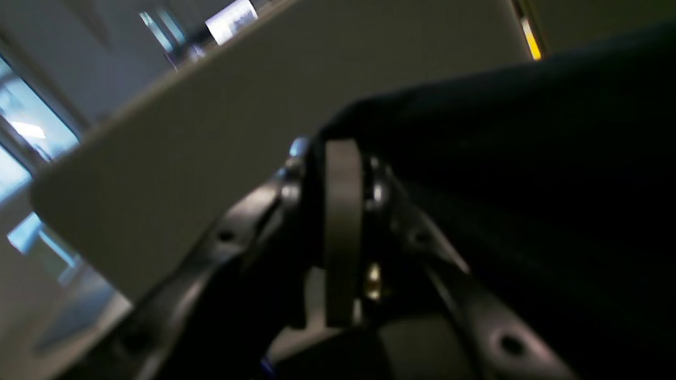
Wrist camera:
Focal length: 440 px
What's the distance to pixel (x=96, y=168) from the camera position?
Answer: 687 mm
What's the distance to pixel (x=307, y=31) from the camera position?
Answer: 572 mm
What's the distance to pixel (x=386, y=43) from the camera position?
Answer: 575 mm
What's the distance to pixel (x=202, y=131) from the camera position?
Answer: 646 mm
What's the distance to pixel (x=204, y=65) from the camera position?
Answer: 603 mm
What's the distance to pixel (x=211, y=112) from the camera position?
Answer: 632 mm
